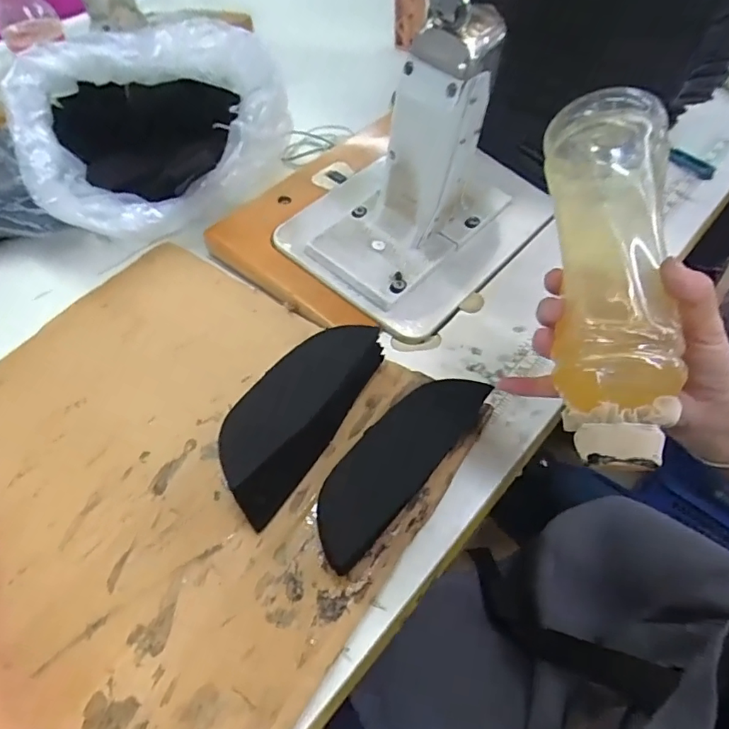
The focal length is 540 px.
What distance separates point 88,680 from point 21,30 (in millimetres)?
686

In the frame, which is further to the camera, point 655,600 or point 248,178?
point 248,178

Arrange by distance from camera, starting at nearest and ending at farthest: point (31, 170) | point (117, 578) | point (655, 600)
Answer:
point (117, 578), point (31, 170), point (655, 600)

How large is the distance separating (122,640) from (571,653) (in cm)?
32.2

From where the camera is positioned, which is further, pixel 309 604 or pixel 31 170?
pixel 31 170

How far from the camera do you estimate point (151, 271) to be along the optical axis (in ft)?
1.616

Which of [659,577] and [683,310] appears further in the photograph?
[659,577]

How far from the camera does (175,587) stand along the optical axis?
322mm

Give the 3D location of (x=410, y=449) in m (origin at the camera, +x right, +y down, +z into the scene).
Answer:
(0.044, 0.080, 0.509)

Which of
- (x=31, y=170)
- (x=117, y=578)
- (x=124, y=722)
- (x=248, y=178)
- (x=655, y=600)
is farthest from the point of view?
(x=248, y=178)

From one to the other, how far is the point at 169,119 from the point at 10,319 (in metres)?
0.273

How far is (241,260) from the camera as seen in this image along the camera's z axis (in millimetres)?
495

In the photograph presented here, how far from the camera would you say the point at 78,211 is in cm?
45.7

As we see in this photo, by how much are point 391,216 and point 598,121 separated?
0.204 meters

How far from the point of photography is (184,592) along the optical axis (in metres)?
0.320

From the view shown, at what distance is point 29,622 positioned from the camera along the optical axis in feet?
1.017

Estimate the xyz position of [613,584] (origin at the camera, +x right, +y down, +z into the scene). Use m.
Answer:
(0.241, 0.212, 0.516)

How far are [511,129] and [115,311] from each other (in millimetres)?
417

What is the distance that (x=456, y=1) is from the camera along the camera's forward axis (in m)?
0.340

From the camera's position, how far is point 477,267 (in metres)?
0.494

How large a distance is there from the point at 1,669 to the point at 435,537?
258 mm

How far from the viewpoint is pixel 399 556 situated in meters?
0.334

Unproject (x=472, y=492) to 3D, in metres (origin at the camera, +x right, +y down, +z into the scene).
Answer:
(0.072, 0.086, 0.358)
